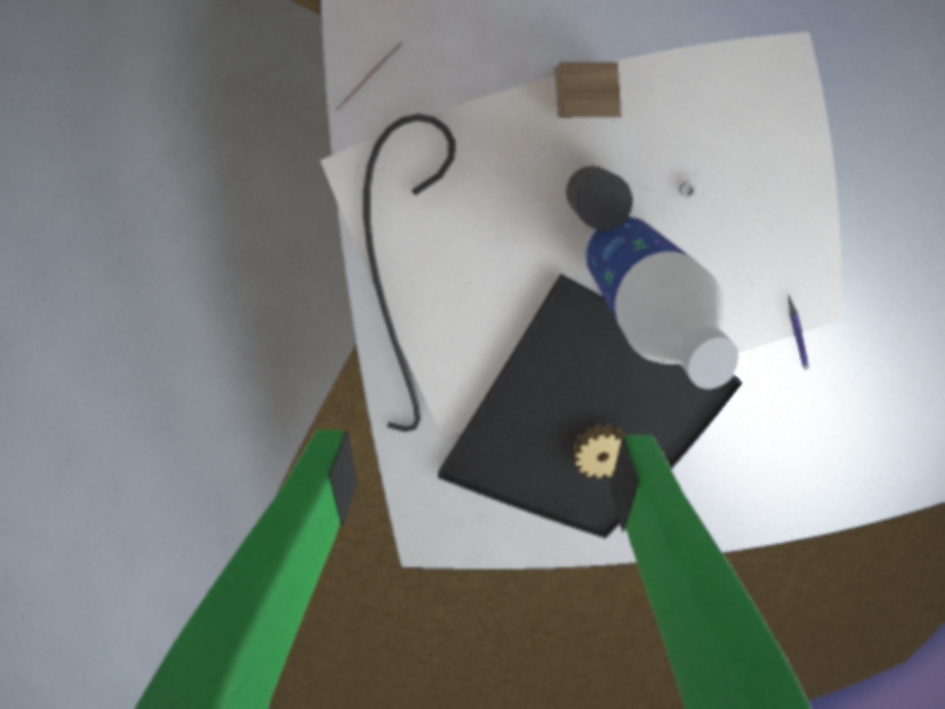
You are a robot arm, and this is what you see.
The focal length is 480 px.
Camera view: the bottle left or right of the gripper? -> Right
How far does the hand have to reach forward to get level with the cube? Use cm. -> Approx. 28.0 centimetres
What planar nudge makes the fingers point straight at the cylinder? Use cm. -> 8.5 centimetres to the right / 2.0 centimetres up
